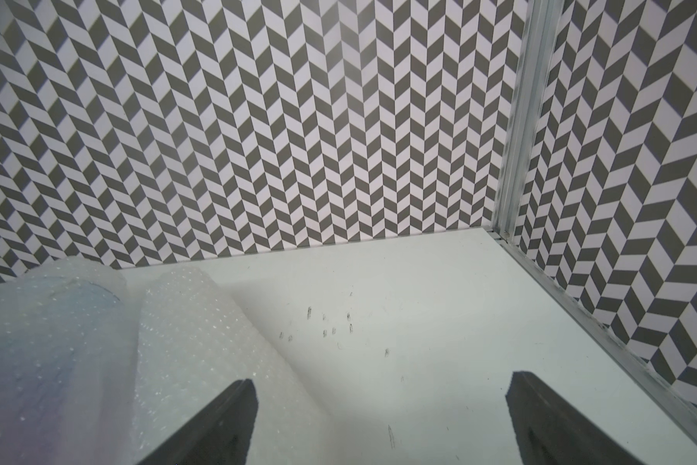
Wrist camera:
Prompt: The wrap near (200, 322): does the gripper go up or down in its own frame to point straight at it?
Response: down

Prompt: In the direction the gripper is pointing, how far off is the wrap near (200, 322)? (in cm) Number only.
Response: 10

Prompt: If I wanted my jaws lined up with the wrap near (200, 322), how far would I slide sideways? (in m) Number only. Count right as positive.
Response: -0.13

